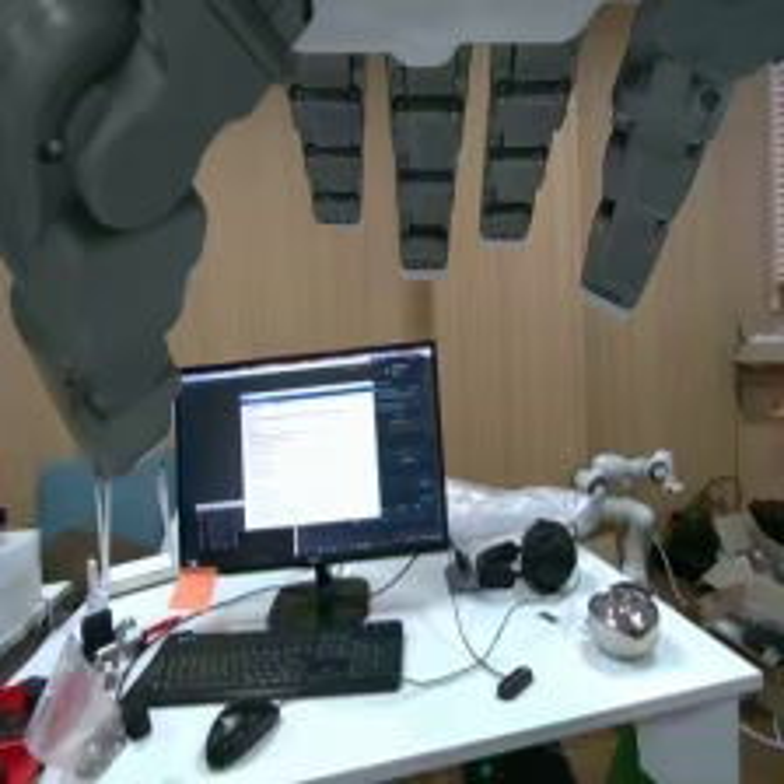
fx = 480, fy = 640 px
Actual length of the monitor, please. Roughly is fine. Answer: 53 cm
